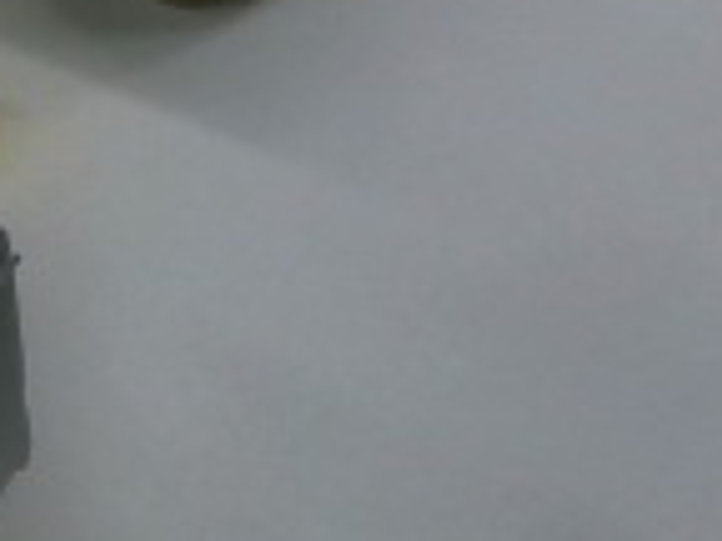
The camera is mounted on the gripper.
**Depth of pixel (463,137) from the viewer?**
8.3 inches, roughly.

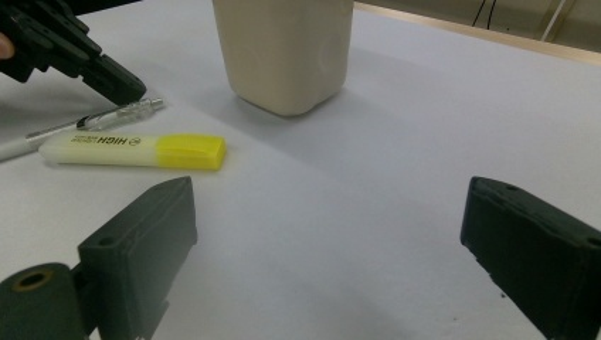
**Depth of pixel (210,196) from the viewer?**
7.2 inches, roughly.

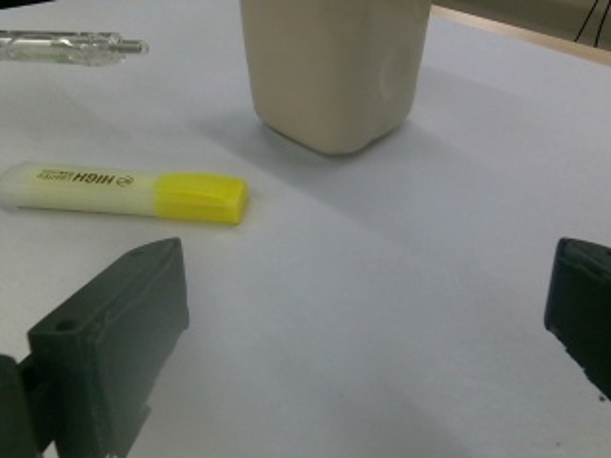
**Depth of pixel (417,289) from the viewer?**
6.6 inches, roughly.

